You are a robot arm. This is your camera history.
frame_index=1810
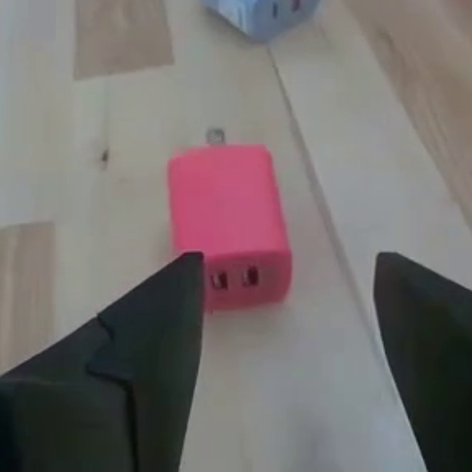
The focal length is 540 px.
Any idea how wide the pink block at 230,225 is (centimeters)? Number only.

3.2

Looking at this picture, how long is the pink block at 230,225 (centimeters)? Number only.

5.0

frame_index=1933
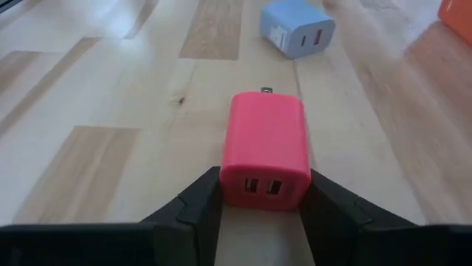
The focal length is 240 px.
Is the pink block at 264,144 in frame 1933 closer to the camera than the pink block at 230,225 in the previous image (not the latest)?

yes

